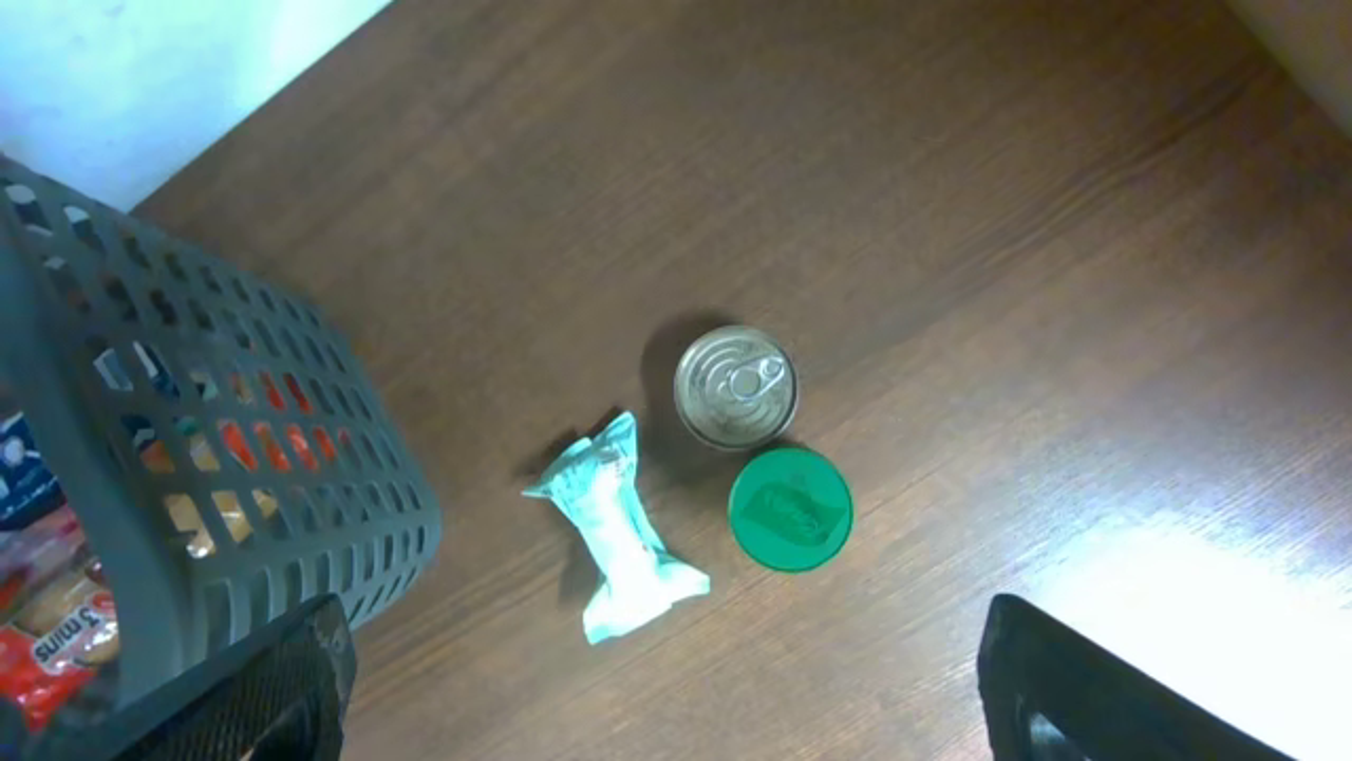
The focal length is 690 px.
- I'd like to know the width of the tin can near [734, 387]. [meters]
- 0.075 m
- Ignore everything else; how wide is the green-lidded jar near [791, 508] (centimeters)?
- 6.7 cm
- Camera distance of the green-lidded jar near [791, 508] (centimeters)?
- 36.1 cm
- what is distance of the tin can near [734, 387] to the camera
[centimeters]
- 42.2 cm
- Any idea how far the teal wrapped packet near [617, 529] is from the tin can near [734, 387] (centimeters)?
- 11.1 cm
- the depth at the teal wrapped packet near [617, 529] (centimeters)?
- 41.6 cm
